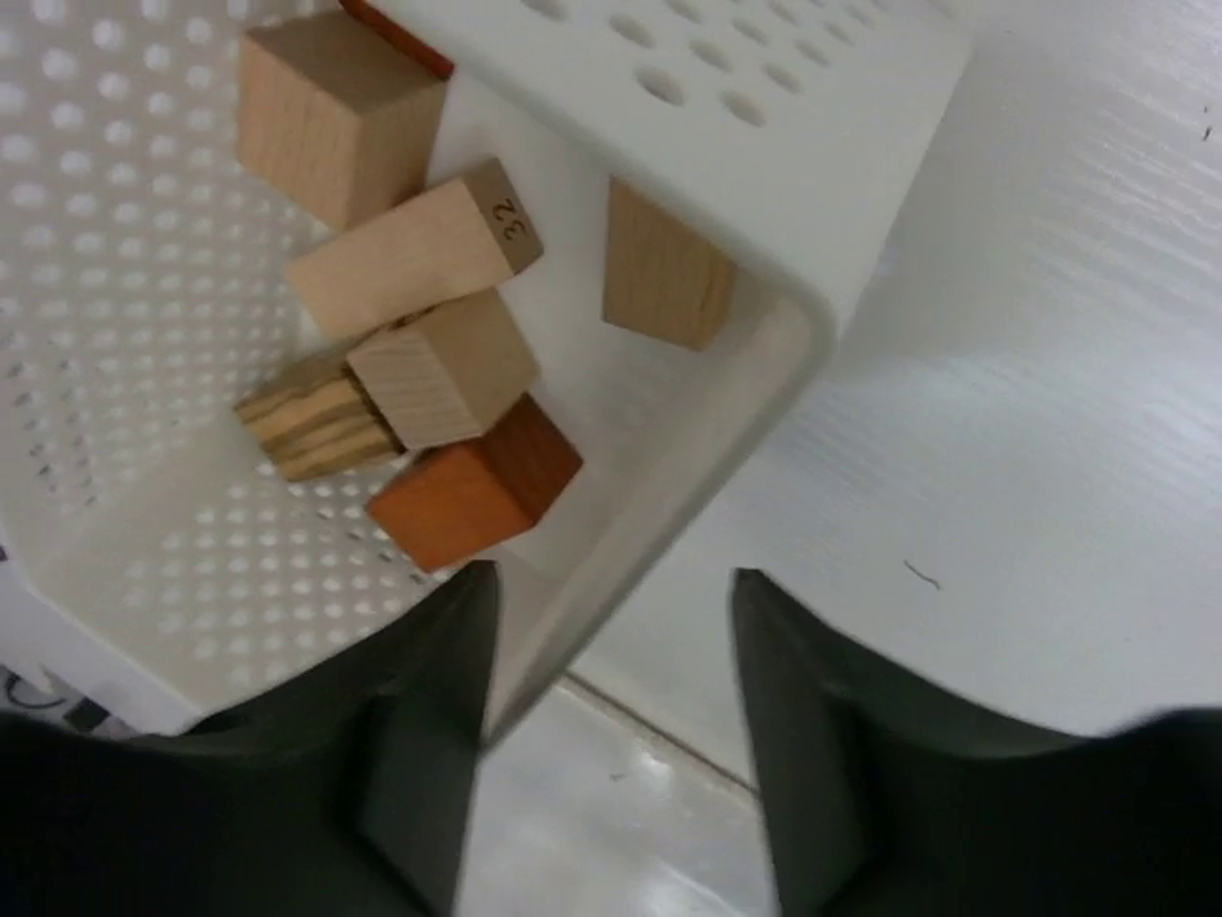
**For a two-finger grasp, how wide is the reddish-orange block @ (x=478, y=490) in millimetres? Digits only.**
31

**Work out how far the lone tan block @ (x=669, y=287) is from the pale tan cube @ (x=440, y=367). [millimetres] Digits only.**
62

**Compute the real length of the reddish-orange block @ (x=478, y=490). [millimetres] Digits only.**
60

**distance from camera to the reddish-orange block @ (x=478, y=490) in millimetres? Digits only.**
201

